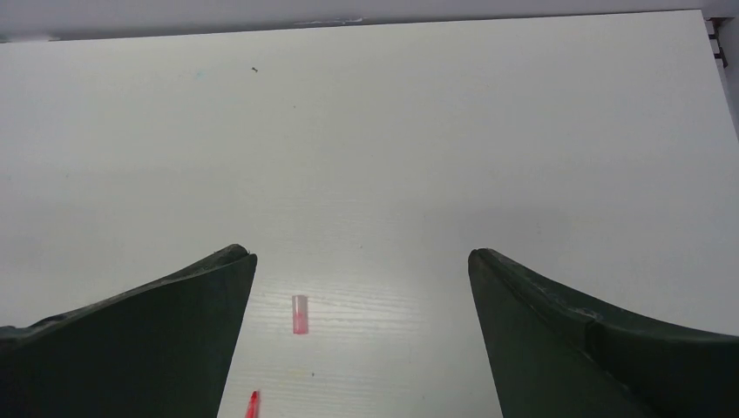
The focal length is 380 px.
Compared with the spot at <445, 47>, is the spot at <299, 292> closer to the camera?
yes

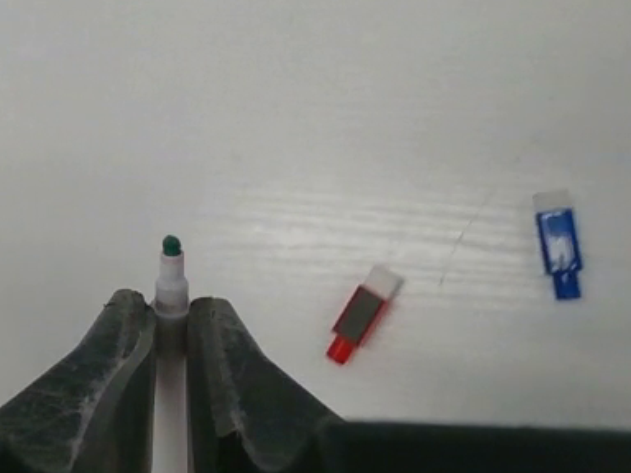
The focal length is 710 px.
Compared with the spot at <112, 317>, is the spot at <270, 289> closer to the camera?
no

